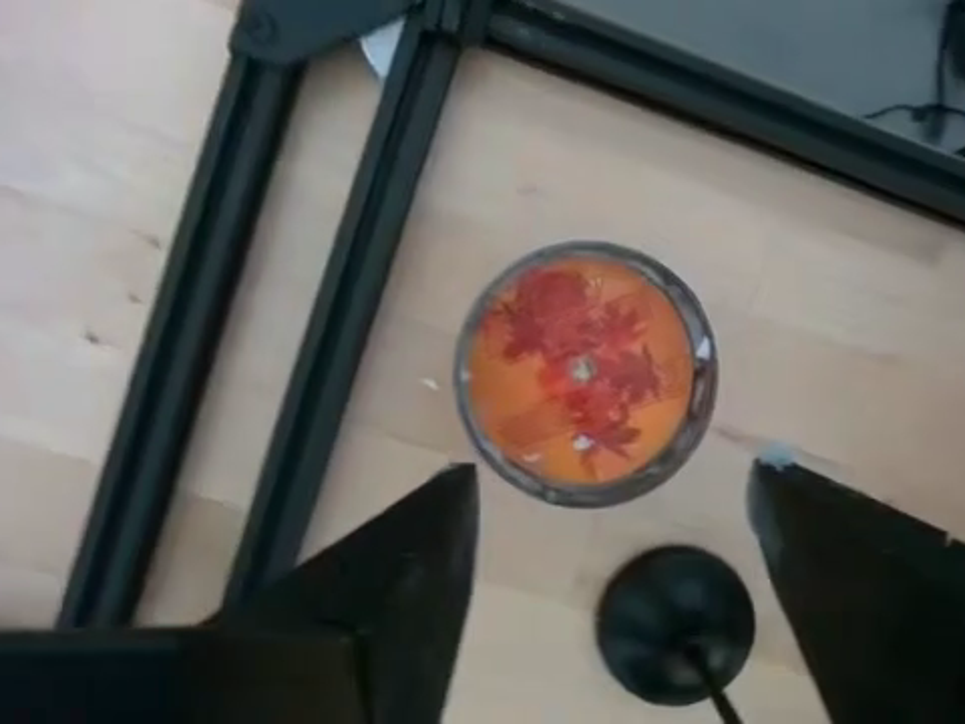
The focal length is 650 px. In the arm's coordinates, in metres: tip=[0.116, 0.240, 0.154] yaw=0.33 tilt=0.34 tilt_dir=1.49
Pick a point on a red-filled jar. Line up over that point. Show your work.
Red-filled jar: at (586, 373)
Spot straight below the gripper: (540, 418)
Error right in the image: about 0.014 m
Error up in the image: about 0.014 m
Image right, in the arm's axes = (cos(yaw), sin(yaw)) = (cos(0.33), sin(0.33)) = (0.946, 0.324)
Image up, in the arm's axes = (-sin(yaw), cos(yaw)) = (-0.324, 0.946)
Move = error right * image right + error up * image up = 0.014 * (0.946, 0.324) + 0.014 * (-0.324, 0.946) = (0.009, 0.018) m
New position = tip + move = (0.116, 0.240) + (0.009, 0.018) = (0.125, 0.258) m
Length of the move = sqrt(0.009^2 + 0.018^2) = 0.02012 m
Lined up before moving (within 0.02 m)? 0.02012 >= 0.02, so no
